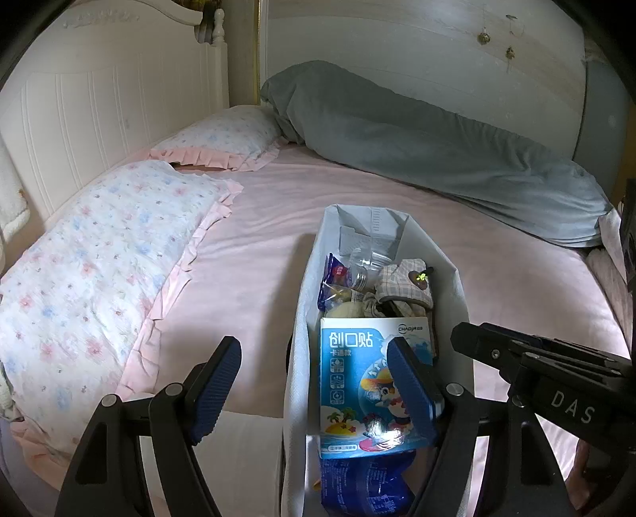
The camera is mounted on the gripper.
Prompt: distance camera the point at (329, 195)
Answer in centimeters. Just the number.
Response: 51

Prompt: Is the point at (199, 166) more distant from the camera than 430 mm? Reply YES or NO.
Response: YES

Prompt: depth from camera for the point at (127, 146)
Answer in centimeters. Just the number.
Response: 48

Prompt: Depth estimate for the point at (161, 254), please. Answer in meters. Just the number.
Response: 0.30

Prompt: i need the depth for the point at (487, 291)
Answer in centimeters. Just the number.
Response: 33

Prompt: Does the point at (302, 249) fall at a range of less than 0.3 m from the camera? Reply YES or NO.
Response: NO

